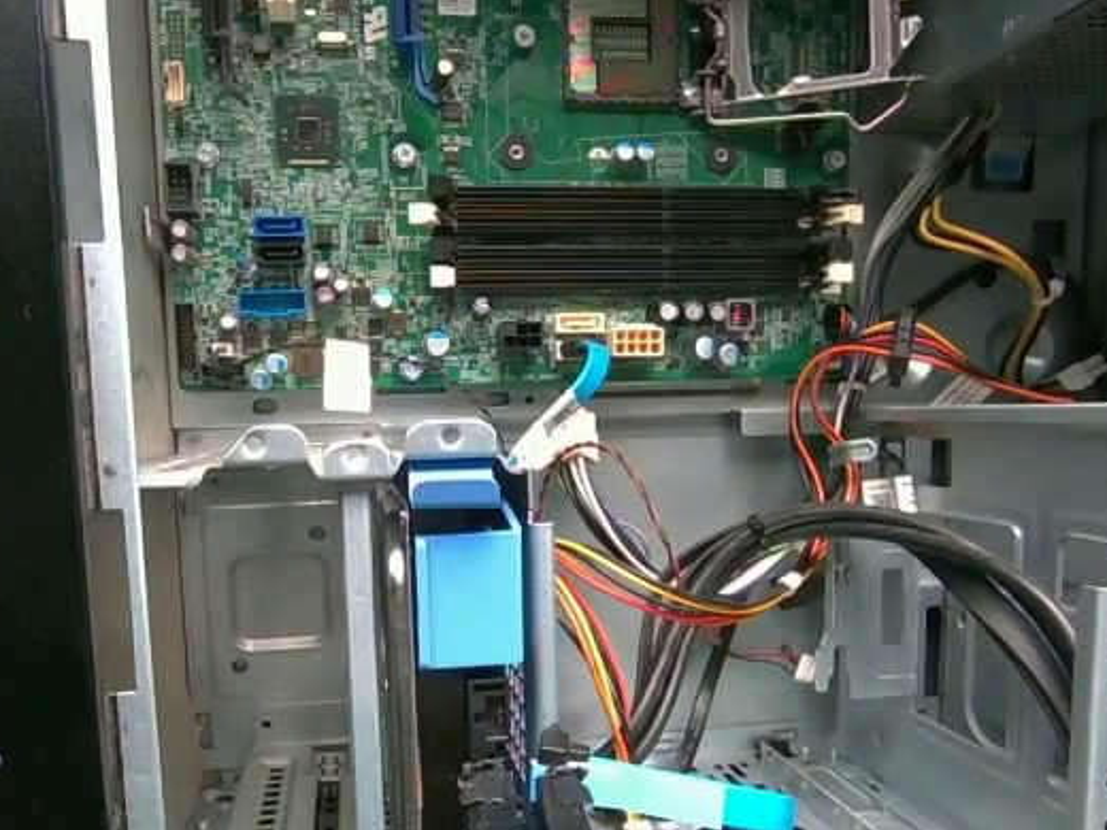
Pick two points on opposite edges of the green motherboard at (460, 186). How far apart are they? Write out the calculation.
True size ~ 24.8 cm
Edges: (164, 186), (841, 186)
Apparent size = 841 - 164 = 677 px
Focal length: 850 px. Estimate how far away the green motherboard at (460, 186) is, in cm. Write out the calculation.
Depth = focal length * true size / apparent size = 850 * 24.8 / 677 = 31.1 cm
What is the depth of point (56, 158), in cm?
13.6
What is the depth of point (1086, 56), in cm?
26.2
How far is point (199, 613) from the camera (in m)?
0.32
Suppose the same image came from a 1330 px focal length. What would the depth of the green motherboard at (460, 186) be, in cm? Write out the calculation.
Depth = focal length * true size / apparent size = 1330 * 24.8 / 677 = 48.7 cm
